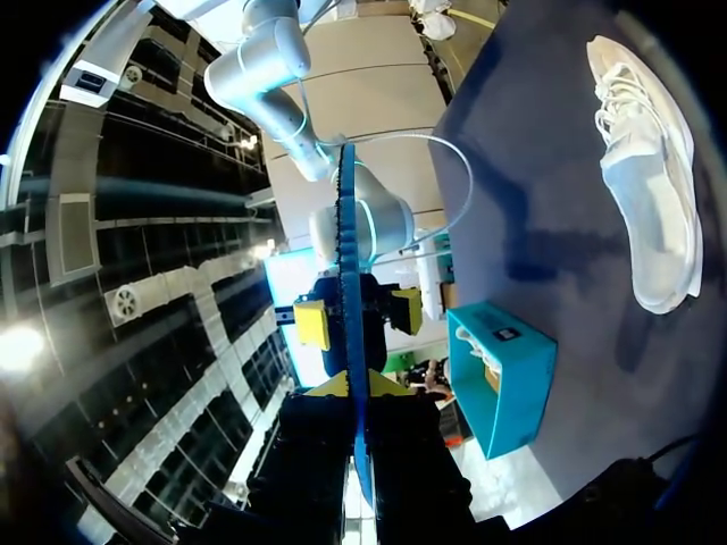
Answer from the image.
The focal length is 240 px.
lens-to-point at [216, 291] distance: 517 cm
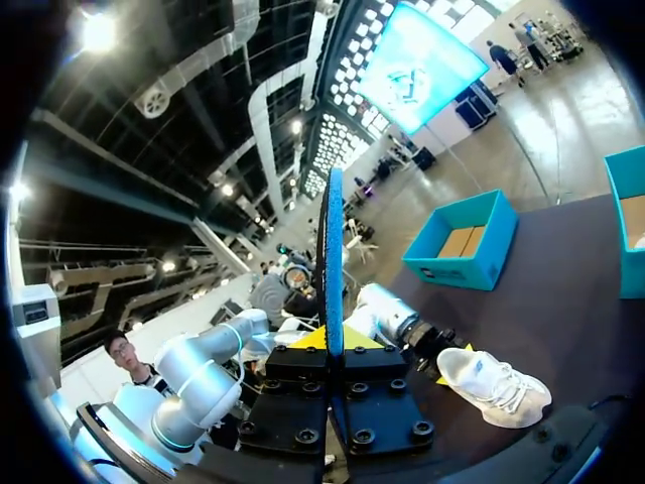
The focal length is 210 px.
lens-to-point at [158, 267] distance: 502 cm
